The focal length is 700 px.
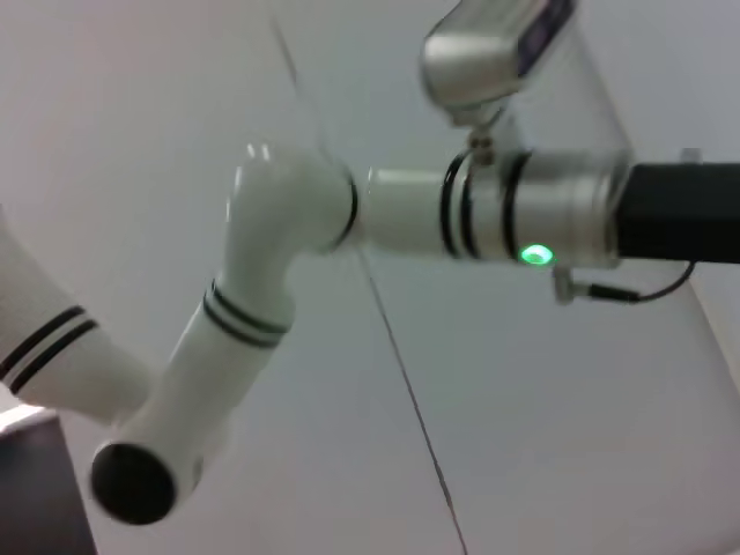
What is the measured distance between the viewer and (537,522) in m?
0.86

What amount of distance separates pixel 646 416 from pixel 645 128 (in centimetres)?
37.2

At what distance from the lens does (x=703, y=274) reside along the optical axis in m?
0.90

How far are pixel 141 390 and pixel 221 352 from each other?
0.08 m

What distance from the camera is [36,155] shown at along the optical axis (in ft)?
2.91

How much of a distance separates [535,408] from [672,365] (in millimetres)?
190

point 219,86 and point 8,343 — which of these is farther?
point 219,86

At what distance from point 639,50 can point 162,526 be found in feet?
2.68

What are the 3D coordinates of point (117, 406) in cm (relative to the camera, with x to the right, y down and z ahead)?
(-18.5, 9.0, 50.1)

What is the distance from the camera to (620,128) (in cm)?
97.3

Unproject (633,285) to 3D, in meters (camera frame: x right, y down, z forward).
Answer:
(0.338, 0.008, 0.933)

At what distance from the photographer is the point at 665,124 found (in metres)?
0.88

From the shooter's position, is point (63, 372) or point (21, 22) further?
point (21, 22)

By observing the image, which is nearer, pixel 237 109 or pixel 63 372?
pixel 63 372

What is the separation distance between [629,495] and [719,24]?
553 millimetres

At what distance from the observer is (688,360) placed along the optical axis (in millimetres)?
916

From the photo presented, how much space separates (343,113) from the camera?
941mm

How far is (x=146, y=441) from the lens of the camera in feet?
1.55

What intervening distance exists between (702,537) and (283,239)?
2.325 ft

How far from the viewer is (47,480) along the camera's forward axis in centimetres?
258.6

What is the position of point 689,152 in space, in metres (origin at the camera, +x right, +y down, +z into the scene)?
(0.370, -0.151, 0.840)
